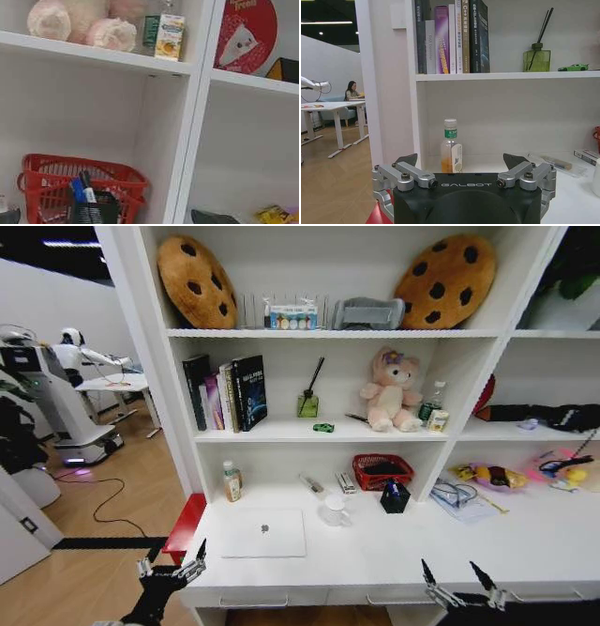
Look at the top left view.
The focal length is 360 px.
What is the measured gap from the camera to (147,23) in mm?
702

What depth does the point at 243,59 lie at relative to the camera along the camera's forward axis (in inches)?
33.26

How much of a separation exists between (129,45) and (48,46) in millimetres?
144

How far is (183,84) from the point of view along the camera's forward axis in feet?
2.163

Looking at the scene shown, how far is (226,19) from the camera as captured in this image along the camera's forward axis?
0.826m

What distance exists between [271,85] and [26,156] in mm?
493

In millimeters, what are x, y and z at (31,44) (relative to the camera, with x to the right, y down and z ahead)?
(-181, -106, 546)

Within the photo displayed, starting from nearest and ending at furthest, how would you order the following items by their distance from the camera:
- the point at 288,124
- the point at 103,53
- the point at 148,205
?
the point at 103,53 → the point at 148,205 → the point at 288,124

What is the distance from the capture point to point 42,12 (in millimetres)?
578

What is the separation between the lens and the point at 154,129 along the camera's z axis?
0.763m

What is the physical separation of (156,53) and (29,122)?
33.0 centimetres

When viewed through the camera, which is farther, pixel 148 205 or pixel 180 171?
pixel 148 205

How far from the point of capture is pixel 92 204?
1.763 ft

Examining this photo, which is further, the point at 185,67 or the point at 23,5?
the point at 23,5

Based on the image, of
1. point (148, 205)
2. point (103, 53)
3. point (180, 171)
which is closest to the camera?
point (103, 53)

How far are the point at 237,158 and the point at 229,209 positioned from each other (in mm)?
133

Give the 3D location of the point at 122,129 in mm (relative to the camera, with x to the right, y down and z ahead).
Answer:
(-64, 43, 854)

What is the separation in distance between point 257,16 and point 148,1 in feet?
0.784

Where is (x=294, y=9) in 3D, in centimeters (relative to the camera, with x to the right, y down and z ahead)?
(34.5, -24.7, 96.2)

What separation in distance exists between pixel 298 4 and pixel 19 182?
784 mm

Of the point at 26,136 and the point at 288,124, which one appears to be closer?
the point at 26,136

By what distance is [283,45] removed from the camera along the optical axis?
964 mm

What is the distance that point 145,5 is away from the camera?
2.391 feet
